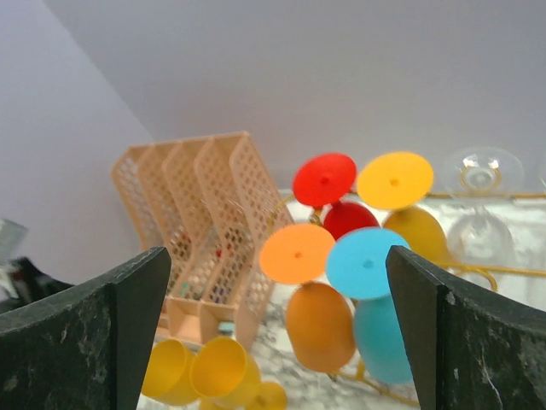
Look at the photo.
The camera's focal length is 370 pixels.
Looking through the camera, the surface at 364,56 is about 61.7 centimetres away.
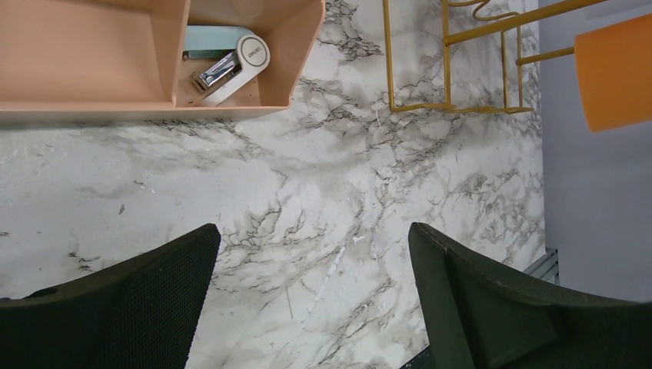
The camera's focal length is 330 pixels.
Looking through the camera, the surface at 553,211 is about 79.2 centimetres away.
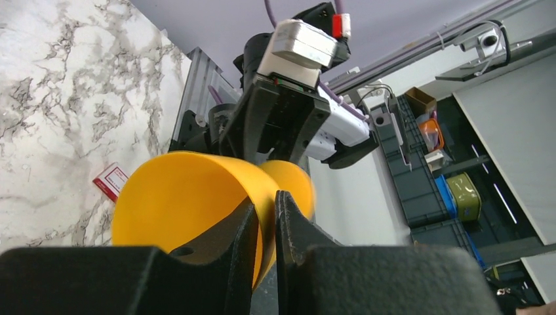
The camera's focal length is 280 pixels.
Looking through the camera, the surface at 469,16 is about 64.1 centimetres away.
